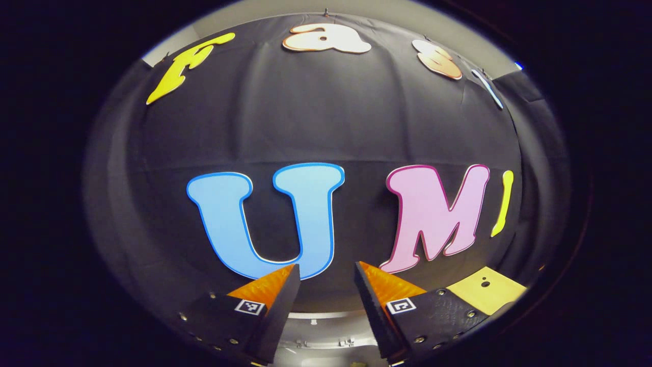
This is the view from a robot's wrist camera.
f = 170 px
Question: Looking at this photo, what's the depth of the black cloth wall at x=326, y=127 (centimetres)? Return JSON.
Answer: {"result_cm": 29.8}

